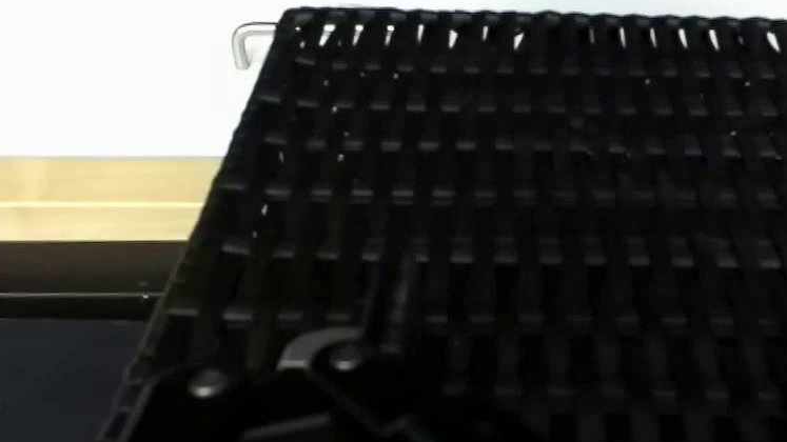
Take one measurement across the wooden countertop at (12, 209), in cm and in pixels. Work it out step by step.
Real size ≈ 4.1 cm
Opposite edges: (12, 158), (12, 242)
Size in the image = 242 − 158 = 84 px
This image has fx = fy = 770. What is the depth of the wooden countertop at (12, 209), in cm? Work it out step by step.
Distance from the camera = focal length × real size / size in the image = 770 × 4.1 / 84 = 37.6 cm
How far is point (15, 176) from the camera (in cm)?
38.2
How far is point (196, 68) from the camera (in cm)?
46.6
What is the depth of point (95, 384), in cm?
33.8
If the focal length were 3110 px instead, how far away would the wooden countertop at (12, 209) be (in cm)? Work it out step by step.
Distance from the camera = focal length × real size / size in the image = 3110 × 4.1 / 84 = 151.8 cm
